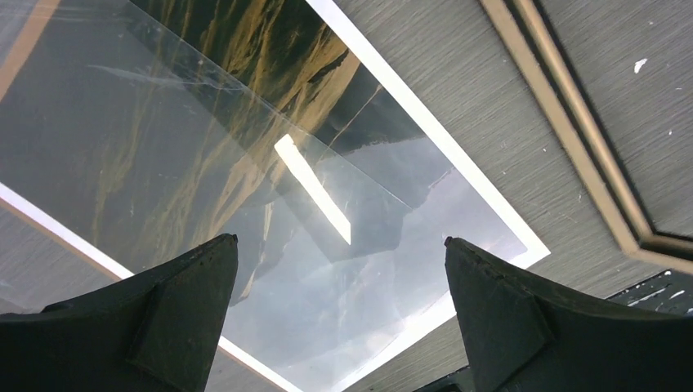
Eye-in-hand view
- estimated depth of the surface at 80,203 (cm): 29.3
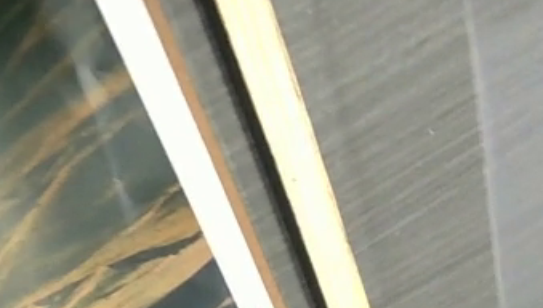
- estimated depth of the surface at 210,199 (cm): 25.7
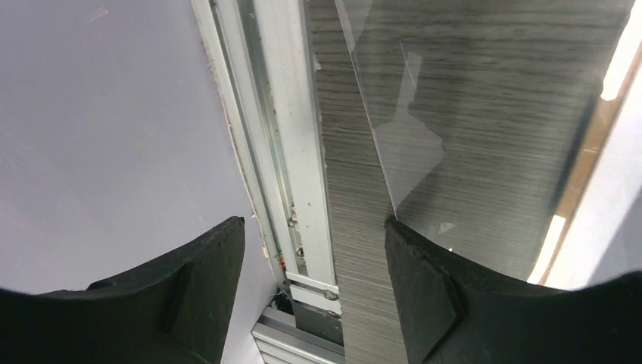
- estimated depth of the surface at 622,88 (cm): 8.4
